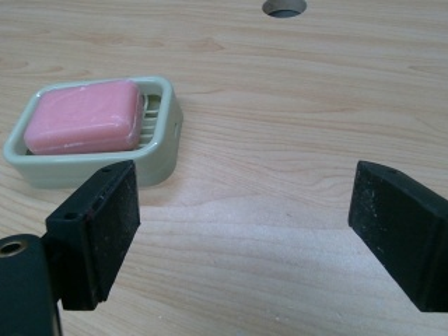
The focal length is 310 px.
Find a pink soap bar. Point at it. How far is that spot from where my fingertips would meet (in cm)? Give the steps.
Where the fingertips would meet: at (243, 185), depth ≈ 11.2 cm
Pink soap bar: at (87, 116), depth ≈ 20.8 cm
Forward = object depth - fingertip depth = 20.8 - 11.2 = 9.6 cm
Right of the fingertips ≈ -9.9 cm
Down from the fingertips ≈ -4.1 cm
Straight-line distance = sqrt(forward^2 + right^2 + down^2) = sqrt(9.6^2 + (-9.9)^2 + (-4.1)^2) = 14.4 cm
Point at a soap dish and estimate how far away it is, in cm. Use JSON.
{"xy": [62, 171], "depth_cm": 21.4}
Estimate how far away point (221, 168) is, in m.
0.226
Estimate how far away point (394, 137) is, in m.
0.225
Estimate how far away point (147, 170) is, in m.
0.211
